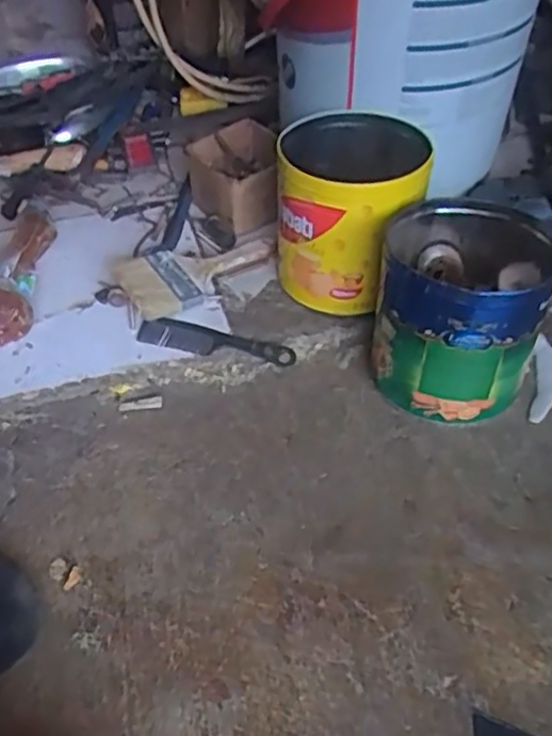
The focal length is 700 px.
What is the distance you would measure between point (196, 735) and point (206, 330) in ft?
1.278

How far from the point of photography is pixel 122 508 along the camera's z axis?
1.962 ft

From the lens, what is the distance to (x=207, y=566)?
0.558 metres

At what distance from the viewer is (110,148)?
3.073 ft

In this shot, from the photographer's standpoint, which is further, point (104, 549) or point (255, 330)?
point (255, 330)

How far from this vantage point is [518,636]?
1.685 ft

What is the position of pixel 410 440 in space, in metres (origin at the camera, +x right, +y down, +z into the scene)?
(0.124, 0.067, 0.650)

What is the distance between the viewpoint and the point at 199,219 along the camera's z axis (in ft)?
2.772

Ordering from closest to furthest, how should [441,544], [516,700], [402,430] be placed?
[516,700], [441,544], [402,430]

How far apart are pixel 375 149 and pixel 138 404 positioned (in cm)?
35.8

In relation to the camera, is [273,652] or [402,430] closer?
[273,652]

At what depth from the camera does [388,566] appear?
0.553 meters

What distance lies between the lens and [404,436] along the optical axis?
0.655m

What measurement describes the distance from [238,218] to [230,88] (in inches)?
9.23

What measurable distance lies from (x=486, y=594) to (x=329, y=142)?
482mm

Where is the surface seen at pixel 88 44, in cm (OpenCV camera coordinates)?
(-29.9, -51.6, 112.2)

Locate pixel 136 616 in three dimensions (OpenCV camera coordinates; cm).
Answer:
(-10.7, 19.1, 52.6)

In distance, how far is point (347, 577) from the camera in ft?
1.799

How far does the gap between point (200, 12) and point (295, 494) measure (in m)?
0.798

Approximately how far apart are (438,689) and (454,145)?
56.1 cm

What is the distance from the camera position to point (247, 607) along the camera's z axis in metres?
0.532

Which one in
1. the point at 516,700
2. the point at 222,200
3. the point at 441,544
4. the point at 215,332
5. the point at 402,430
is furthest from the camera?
the point at 222,200

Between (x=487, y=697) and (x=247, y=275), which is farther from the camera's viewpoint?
(x=247, y=275)
